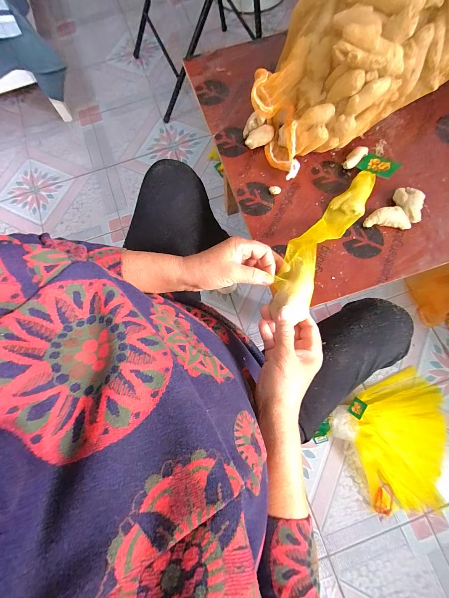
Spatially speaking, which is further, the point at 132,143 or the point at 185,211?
the point at 132,143

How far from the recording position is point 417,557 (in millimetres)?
707

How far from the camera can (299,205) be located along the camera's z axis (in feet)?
1.474

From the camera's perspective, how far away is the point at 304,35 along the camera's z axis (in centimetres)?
41.4

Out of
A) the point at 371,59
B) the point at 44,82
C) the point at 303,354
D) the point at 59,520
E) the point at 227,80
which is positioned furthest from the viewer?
the point at 44,82

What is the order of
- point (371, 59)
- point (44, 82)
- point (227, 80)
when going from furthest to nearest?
point (44, 82) > point (227, 80) > point (371, 59)

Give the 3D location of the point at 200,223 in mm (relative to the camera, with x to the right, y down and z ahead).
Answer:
(-50, -156, 513)

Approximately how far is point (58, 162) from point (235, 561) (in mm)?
1384

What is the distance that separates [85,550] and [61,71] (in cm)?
137.4

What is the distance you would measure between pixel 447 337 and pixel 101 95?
1.750m

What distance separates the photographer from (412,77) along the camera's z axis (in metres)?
0.393

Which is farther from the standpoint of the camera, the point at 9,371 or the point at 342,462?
the point at 342,462

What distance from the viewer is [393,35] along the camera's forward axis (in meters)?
0.363

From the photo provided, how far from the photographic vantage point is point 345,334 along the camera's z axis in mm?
400

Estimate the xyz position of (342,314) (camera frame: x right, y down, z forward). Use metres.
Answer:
(0.214, 0.029, 0.450)

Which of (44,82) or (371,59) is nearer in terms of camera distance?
(371,59)

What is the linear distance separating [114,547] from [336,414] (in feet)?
2.552

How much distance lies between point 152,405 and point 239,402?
89 millimetres

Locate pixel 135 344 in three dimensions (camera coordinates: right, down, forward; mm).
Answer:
(-63, 32, 175)

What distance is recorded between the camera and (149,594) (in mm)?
112

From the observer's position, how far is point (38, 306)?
17.7cm

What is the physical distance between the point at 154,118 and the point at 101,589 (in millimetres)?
1388

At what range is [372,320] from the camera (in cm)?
39.7
